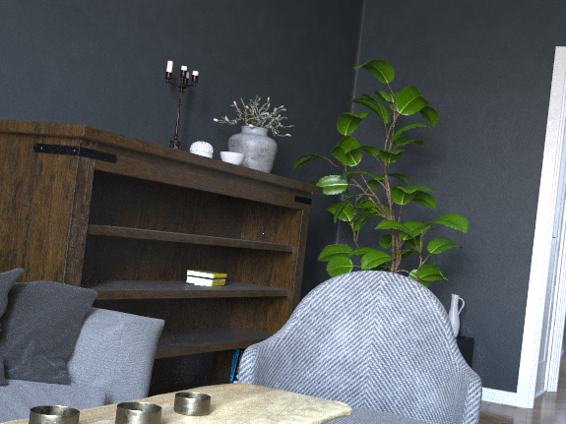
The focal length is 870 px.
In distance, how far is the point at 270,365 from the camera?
2.42 meters

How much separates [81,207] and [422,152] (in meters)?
3.23

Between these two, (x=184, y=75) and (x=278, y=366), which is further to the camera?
(x=184, y=75)

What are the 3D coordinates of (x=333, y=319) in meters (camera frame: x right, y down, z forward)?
(0.15, 0.32, 2.56)

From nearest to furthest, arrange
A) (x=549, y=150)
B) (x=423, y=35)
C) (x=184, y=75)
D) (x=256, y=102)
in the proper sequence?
1. (x=184, y=75)
2. (x=256, y=102)
3. (x=549, y=150)
4. (x=423, y=35)

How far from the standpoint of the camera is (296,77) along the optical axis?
5.27m

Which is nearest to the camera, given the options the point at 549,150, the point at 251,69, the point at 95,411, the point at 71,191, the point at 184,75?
the point at 95,411

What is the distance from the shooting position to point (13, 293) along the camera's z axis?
2.48m

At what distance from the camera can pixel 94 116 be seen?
3.69 meters

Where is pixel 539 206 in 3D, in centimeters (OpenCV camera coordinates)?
(161, -4, 537)

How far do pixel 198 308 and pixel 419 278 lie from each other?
1200 millimetres

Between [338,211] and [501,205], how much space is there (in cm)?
131

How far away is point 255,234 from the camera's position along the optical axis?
4.71 m

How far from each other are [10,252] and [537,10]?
3.82 m

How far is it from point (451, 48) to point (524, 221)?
1257mm

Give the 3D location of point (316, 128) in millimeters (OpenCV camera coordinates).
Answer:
(215, -533, 5584)

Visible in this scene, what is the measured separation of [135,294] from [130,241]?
1.84ft

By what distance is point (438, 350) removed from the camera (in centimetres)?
243

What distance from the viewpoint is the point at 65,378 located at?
2.41m

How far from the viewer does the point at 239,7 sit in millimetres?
4623

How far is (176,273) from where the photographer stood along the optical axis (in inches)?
167

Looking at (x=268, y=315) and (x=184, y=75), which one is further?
(x=268, y=315)

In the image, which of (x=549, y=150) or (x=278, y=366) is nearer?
(x=278, y=366)
